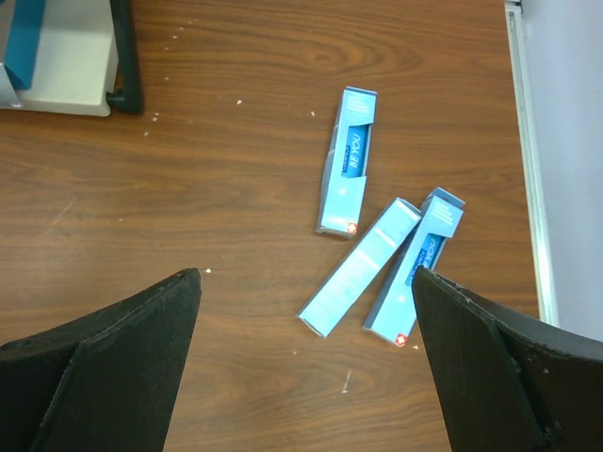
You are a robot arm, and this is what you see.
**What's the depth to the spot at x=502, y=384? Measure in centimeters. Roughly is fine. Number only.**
8

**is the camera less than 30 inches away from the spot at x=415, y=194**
yes

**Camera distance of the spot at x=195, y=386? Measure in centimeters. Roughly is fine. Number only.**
36

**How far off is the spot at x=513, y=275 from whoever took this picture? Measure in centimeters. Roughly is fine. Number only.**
42

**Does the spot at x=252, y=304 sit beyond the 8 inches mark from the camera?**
yes

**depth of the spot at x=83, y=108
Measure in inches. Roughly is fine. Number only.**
15

